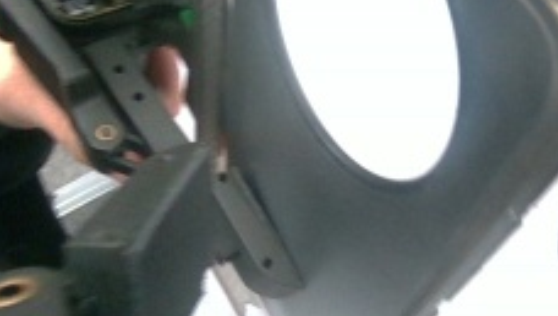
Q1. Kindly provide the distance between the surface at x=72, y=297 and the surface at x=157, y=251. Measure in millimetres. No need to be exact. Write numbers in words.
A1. Twelve millimetres.

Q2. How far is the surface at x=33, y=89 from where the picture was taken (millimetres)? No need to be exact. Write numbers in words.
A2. One hundred eighty-five millimetres.

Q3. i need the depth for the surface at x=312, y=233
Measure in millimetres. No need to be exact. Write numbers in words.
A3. One hundred forty-one millimetres.

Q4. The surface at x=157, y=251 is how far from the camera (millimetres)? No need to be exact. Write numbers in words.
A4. Seventy-five millimetres.

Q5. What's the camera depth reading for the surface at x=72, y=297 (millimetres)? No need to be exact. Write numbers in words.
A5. Sixty-nine millimetres.

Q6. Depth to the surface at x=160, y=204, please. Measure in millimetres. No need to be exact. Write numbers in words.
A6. Seventy-eight millimetres.

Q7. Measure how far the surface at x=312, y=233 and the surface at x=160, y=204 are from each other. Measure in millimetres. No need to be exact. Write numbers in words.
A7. Sixty-nine millimetres.

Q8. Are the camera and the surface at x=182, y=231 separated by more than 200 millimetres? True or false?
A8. False.

